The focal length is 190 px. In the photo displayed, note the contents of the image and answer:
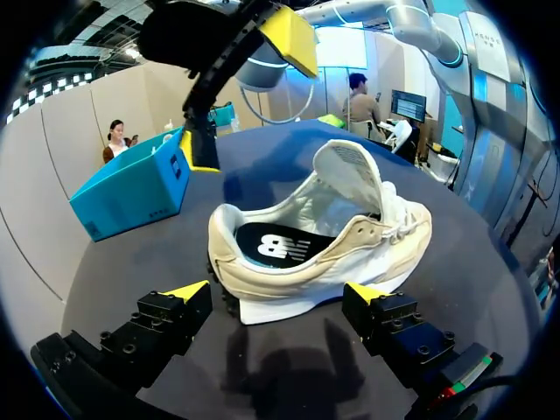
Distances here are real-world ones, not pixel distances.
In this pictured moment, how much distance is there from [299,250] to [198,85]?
18.5 cm

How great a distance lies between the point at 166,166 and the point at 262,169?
0.791 ft

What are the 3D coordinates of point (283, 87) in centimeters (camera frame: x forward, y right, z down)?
(176.7, 6.5, -145.3)

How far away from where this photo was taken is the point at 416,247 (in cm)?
16.7

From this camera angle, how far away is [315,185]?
0.183 meters

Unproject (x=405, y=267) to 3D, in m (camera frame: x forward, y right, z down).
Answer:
(0.165, 0.142, 0.059)

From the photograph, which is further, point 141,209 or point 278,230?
point 141,209

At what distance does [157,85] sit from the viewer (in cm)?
159.3

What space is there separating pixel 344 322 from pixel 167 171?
403mm

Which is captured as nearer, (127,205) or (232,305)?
(232,305)

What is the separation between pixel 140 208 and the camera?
1.036ft

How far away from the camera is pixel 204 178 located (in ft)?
1.564

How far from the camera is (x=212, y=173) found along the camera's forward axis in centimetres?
49.4

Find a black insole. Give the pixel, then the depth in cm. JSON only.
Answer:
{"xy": [276, 248], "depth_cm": 16.6}

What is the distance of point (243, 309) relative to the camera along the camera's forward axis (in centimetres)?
16.4

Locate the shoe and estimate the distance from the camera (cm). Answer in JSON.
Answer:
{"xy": [350, 237], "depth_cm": 12.7}

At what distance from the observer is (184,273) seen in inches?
9.32

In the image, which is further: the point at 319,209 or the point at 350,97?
the point at 350,97

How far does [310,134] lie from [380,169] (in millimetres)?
384
